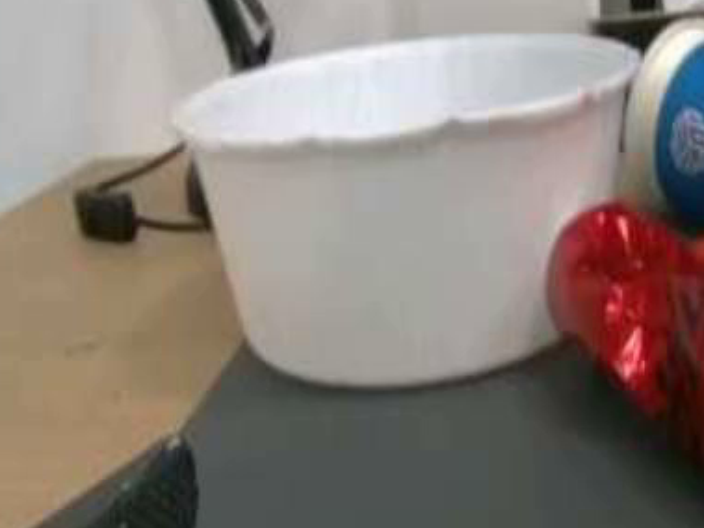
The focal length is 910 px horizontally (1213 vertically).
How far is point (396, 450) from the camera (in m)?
0.355
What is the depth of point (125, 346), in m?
0.487
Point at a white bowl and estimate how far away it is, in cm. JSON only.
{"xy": [392, 184], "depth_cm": 35.3}
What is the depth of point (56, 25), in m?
0.853
